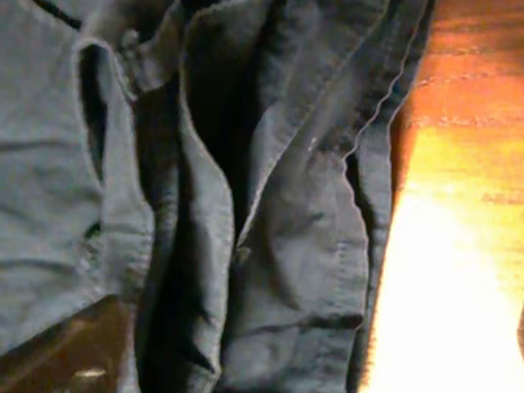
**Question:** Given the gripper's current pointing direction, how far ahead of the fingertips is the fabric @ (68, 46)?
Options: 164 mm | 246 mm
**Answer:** 164 mm

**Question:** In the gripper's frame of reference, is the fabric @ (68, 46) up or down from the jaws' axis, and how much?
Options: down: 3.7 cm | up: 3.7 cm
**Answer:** up: 3.7 cm

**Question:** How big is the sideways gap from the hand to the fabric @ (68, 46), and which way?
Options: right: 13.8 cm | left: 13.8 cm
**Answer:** left: 13.8 cm

